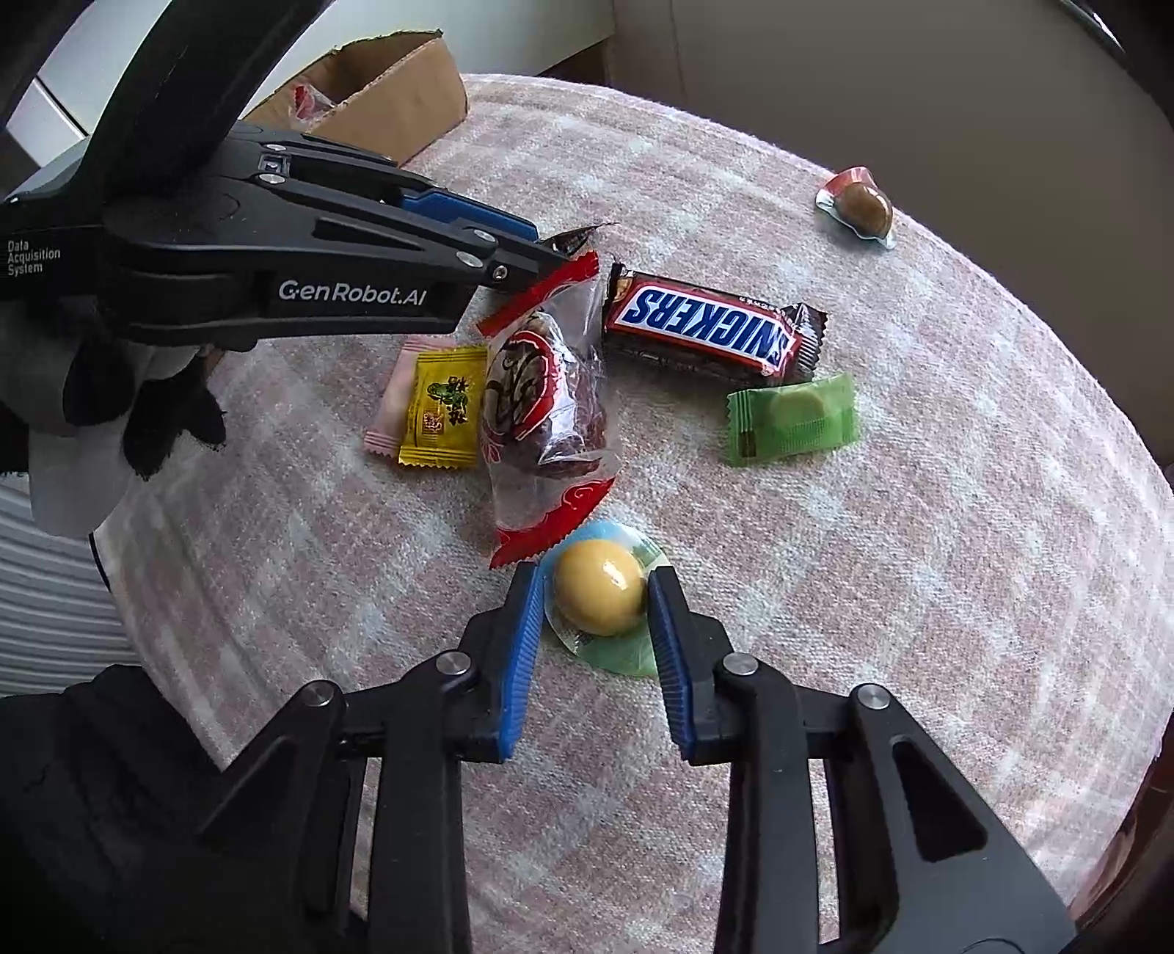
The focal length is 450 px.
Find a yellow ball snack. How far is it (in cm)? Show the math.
Location: (596, 574)
Endpoints: (599, 539), (599, 635)
Span in pixels = 635 - 539 = 96 px
Real span ≈ 2.7 cm
Distance = focal length * real span / span in pixels = 450 * 2.7 / 96 = 12.7 cm
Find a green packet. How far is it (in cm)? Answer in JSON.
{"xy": [797, 419], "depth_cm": 12.7}
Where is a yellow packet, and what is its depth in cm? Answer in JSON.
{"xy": [450, 379], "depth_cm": 15.1}
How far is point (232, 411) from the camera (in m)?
0.173
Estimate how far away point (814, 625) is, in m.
0.121
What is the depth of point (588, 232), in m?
0.166
